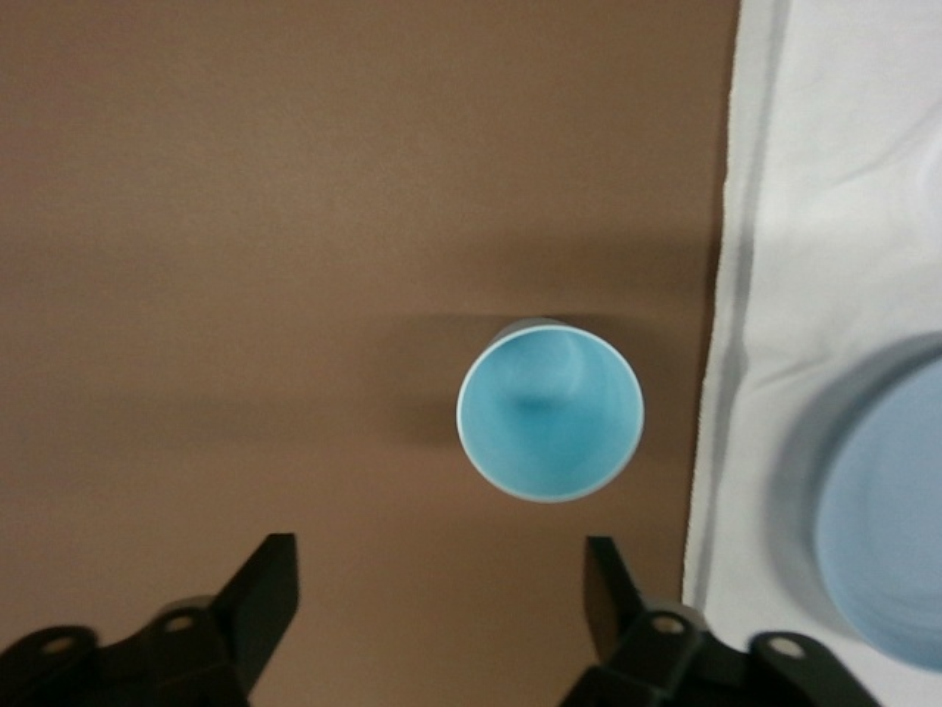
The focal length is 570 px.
depth of the blue plate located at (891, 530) -> 12.8 in.
depth of the cup -> 12.5 in.
Give me the side offset to the cup, measured from the fingertips. -> That's 2.0 in to the right.
In the wrist camera image, does the gripper need to move up or down to point straight at the cup? -> Move up in the image.
Measure the sideways offset of the blue plate from the jaws. -> 9.8 in to the right, roughly.
